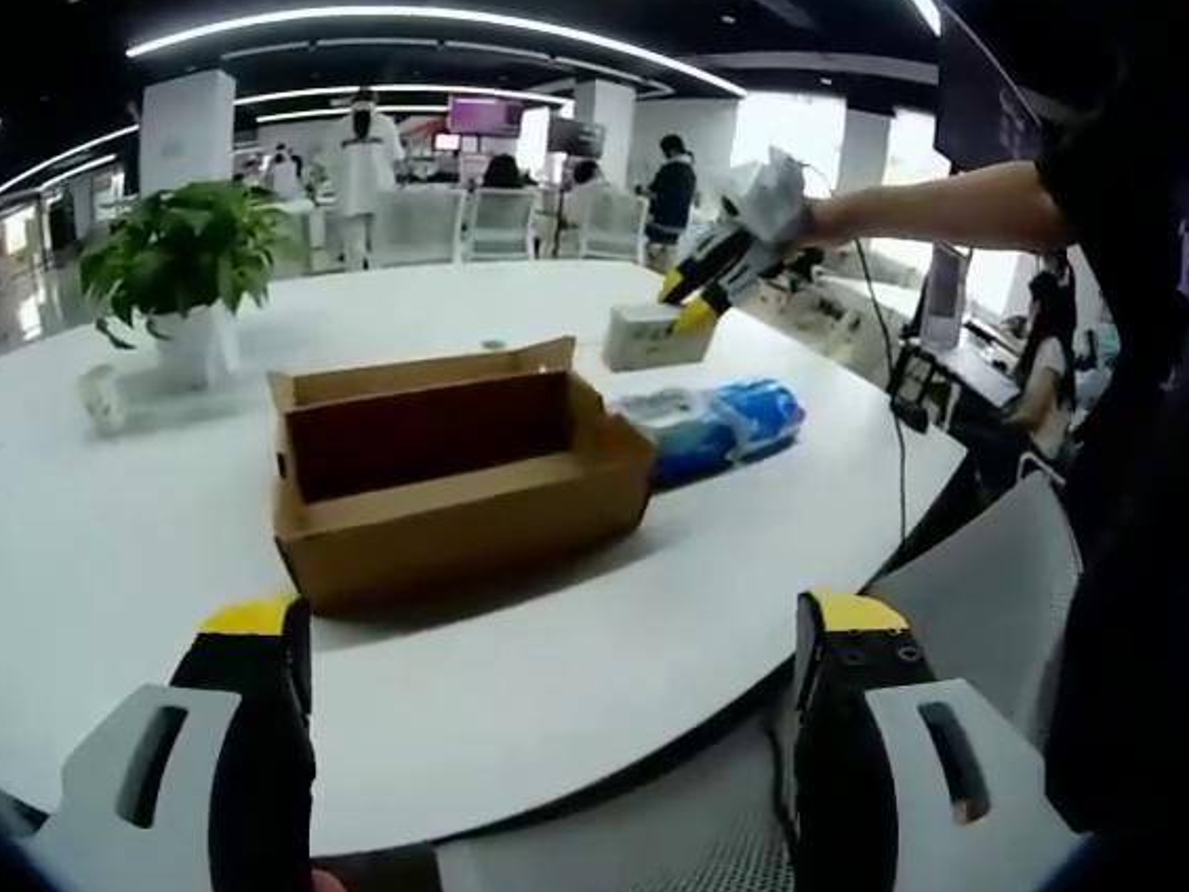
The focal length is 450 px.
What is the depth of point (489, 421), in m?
0.44
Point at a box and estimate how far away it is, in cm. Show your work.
Position in the image: (642, 339)
Opposite edges: (659, 303), (659, 367)
Size in pixels = 367 - 303 = 64 px
True size ≈ 6.3 cm
Distance from the camera = focal length · true size / size in pixels = 450 · 6.3 / 64 = 44.3 cm
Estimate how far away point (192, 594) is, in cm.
25.6
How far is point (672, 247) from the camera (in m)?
3.56
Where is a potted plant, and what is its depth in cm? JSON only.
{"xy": [175, 268], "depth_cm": 39.7}
